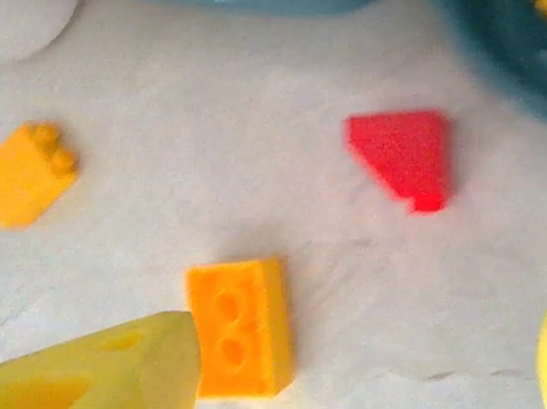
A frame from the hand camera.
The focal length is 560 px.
front-most of the red plastic brick at [400, 146], the yellow lego at [30, 169]: the red plastic brick
the yellow-orange lego at [238, 301] depth (from camera): 20 cm
grip width for the red plastic brick at [400, 146]: 3 cm
